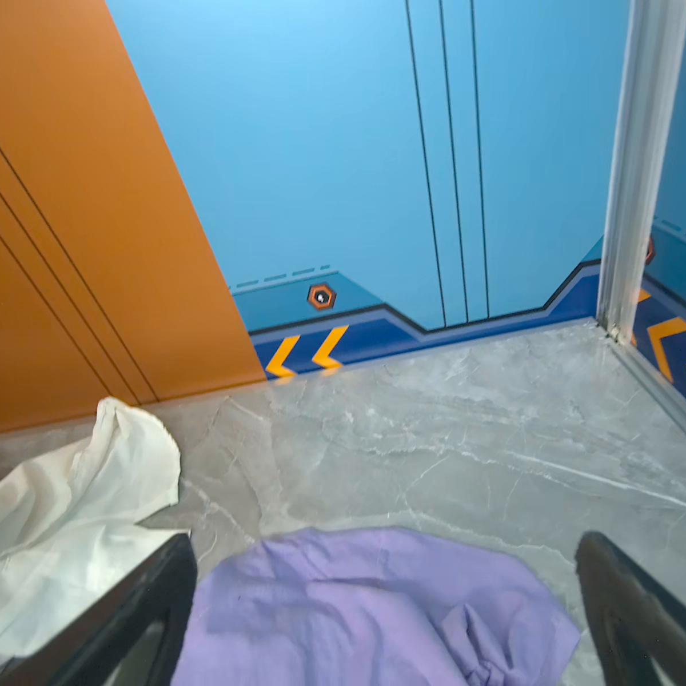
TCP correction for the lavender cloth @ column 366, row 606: 0.6 inches to the left and 10.7 inches down
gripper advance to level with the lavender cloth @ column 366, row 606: 5.6 inches
